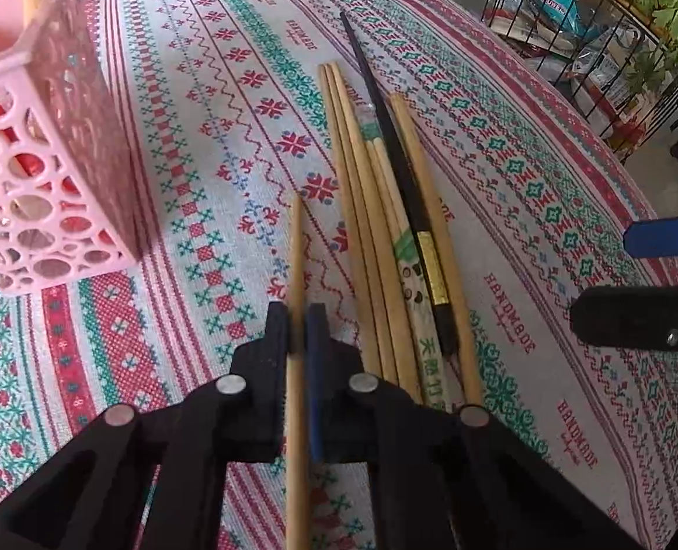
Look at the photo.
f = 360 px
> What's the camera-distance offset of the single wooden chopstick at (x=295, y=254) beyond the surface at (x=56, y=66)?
Estimated 8.1 centimeters.
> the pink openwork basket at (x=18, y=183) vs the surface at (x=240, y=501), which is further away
I think the surface at (x=240, y=501).
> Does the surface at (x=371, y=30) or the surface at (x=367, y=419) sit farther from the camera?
The surface at (x=371, y=30) is farther.
